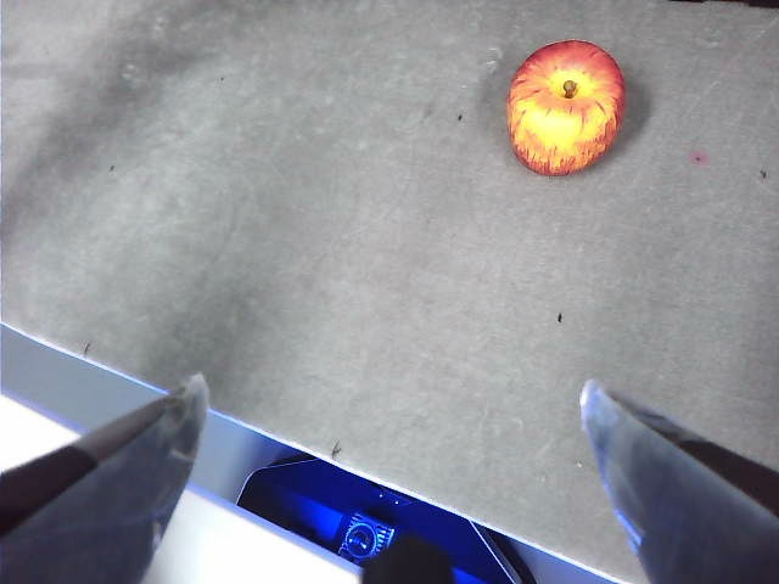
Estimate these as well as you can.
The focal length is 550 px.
After a 10 centimetres push forward along its pointing axis, is the end effector still shy of the apple near 566,91?
yes
left shift needed to align gripper with the apple near 566,91?
no
The apple near 566,91: does the gripper go up or down in its camera picture to point straight at it? Tell me briefly.
Looks like up.
